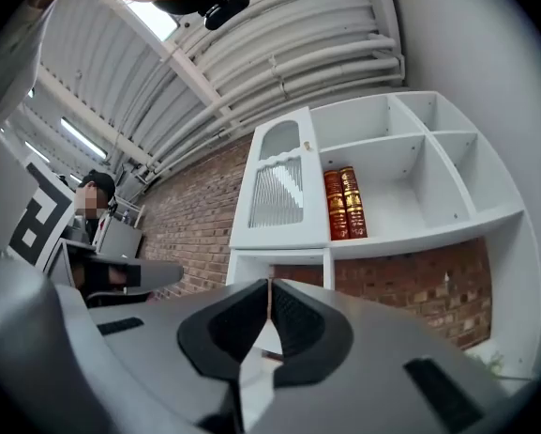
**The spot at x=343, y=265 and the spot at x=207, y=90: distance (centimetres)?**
roughly 191.1 cm

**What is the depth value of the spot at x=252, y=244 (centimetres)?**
40.7 cm.

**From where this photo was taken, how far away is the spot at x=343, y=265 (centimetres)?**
It's roughly 54.3 cm from the lens.

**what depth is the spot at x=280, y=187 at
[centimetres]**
That's 44.7 cm.

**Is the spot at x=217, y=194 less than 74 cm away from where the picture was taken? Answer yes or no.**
no

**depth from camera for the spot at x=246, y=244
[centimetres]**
41.6 cm from the camera.

